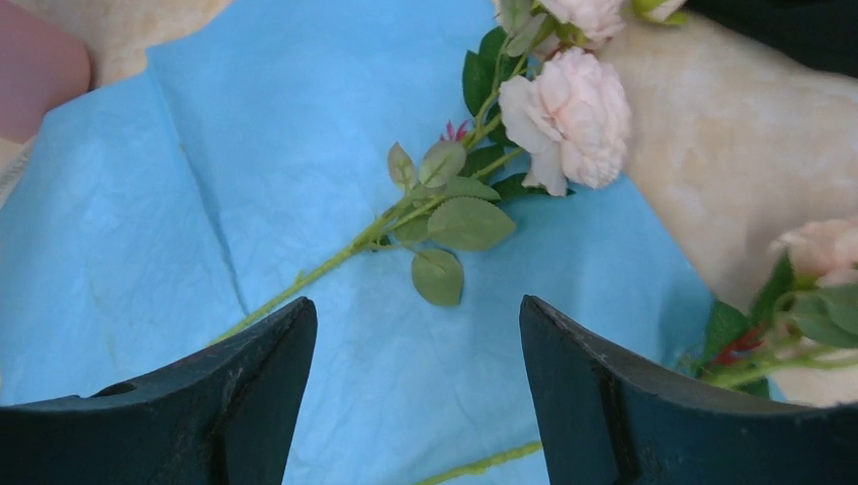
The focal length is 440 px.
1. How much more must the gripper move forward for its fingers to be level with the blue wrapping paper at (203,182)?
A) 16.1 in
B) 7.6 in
B) 7.6 in
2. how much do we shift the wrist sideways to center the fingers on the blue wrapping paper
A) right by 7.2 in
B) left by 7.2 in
B) left by 7.2 in
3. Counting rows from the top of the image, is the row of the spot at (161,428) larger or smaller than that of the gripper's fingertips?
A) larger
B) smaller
A) larger
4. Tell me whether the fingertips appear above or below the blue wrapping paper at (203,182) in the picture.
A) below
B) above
A) below
